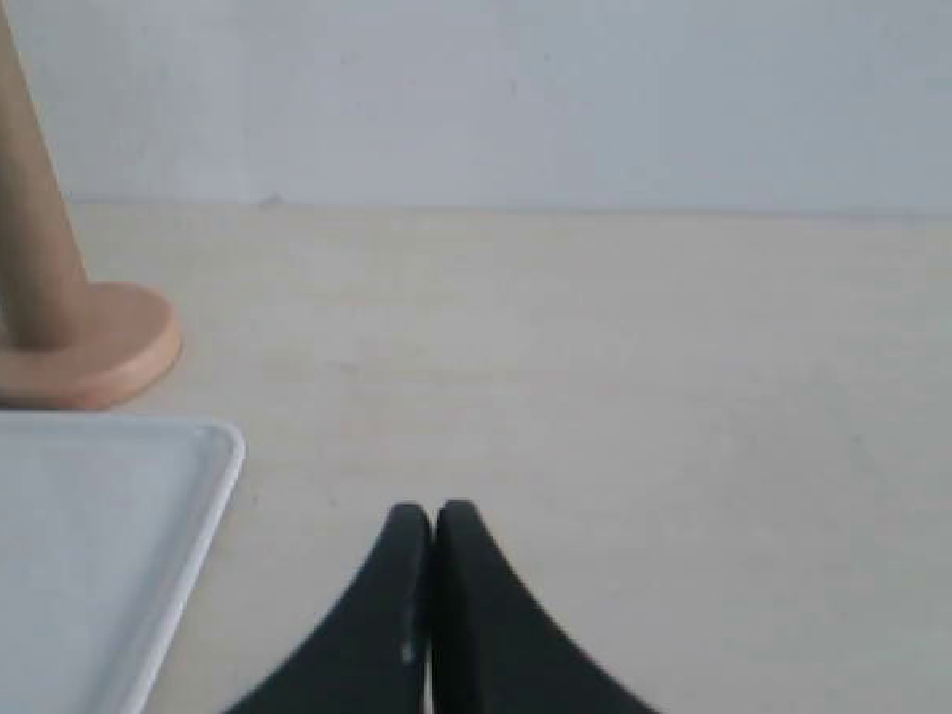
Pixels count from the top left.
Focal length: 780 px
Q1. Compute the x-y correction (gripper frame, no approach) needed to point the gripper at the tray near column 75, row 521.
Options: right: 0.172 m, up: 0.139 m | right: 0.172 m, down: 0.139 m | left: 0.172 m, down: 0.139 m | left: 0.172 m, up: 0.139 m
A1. left: 0.172 m, down: 0.139 m

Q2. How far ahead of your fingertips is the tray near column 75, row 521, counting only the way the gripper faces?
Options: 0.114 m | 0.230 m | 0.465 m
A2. 0.230 m

